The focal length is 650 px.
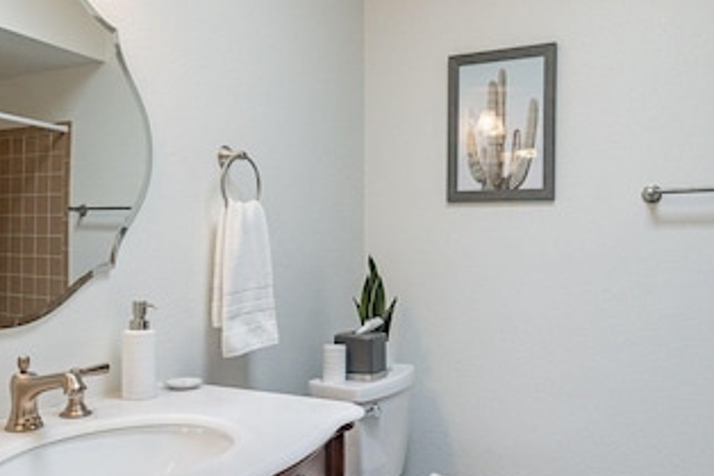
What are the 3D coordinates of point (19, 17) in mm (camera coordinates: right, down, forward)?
(-629, -408, 1201)

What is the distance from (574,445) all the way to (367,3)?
1.77 m

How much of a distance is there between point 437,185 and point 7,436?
1.68 meters

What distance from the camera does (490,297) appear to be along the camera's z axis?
228 cm

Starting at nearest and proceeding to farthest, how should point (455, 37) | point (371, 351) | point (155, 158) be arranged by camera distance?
point (155, 158) < point (371, 351) < point (455, 37)

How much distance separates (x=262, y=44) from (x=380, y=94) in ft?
2.30

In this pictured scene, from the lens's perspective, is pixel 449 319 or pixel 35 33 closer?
pixel 35 33

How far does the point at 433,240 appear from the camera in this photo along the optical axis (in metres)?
2.38

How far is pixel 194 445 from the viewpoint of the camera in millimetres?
1143

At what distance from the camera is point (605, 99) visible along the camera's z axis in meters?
2.14

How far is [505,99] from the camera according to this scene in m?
2.27

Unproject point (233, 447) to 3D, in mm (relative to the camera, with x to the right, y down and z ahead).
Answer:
(-199, 335, 1013)

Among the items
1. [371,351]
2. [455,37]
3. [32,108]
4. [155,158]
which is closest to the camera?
[32,108]

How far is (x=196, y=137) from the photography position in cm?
163

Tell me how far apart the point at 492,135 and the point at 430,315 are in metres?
0.67

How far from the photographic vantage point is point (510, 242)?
2255mm

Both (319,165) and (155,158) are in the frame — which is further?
(319,165)

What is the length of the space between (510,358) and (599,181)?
66 centimetres

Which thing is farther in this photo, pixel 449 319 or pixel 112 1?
pixel 449 319

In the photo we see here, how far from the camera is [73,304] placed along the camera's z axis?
1279mm

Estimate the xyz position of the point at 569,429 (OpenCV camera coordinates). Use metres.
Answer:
(0.70, 0.64, 2.15)

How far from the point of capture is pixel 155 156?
150 cm

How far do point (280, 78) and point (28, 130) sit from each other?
36.0 inches
